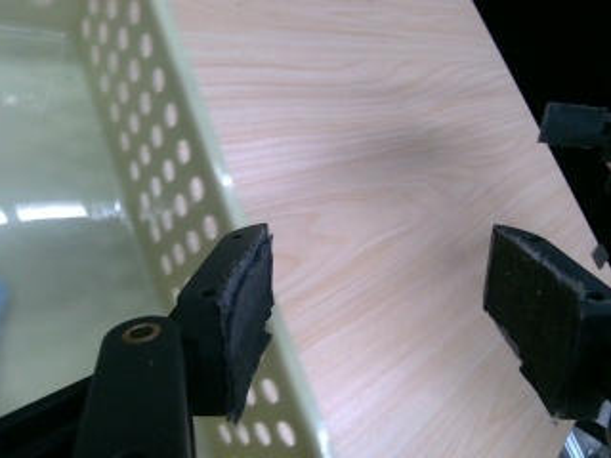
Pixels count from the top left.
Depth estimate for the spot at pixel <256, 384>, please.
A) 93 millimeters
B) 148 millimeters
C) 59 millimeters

B

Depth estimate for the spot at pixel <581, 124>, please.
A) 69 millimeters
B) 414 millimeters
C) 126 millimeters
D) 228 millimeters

D

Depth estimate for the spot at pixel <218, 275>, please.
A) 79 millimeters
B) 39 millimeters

A

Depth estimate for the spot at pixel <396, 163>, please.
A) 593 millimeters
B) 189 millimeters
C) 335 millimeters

C

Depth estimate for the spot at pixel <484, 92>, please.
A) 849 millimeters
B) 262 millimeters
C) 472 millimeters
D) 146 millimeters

C

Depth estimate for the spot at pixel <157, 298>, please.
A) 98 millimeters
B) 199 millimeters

B

